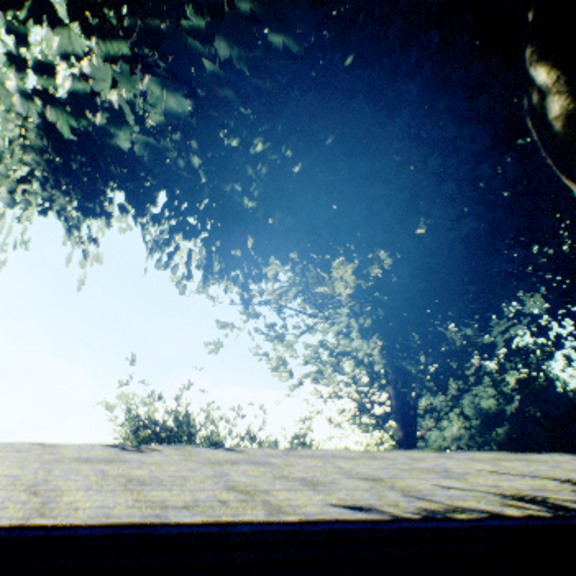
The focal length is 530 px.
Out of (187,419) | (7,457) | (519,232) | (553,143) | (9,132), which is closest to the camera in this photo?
(553,143)

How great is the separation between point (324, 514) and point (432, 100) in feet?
25.0

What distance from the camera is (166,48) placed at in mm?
5641

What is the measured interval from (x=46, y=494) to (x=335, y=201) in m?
6.39

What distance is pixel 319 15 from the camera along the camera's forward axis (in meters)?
10.0

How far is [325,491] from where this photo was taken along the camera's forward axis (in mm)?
8529

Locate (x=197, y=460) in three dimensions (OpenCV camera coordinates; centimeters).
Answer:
(-192, 361, 1071)

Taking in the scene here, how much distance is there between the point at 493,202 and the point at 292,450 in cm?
838

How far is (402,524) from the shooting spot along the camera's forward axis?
7.28 meters

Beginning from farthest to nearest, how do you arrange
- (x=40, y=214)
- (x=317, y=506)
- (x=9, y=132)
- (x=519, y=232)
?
(x=519, y=232) → (x=40, y=214) → (x=9, y=132) → (x=317, y=506)

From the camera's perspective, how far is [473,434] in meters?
82.6

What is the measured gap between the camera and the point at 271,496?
25.6 ft

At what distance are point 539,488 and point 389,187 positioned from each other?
251 inches

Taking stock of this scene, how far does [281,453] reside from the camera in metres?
12.7

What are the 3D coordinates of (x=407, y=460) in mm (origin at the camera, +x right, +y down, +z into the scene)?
(2821, 4229, 13265)

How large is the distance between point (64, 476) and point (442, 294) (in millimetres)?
9170

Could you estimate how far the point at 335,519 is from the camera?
22.3 feet

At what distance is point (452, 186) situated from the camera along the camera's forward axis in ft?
26.4

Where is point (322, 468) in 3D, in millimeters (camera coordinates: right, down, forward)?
(645, 3728, 10910)

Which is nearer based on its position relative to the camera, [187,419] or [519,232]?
[519,232]

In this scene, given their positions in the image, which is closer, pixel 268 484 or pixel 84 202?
pixel 268 484

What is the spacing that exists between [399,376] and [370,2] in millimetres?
18286

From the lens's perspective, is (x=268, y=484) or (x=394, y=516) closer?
(x=394, y=516)
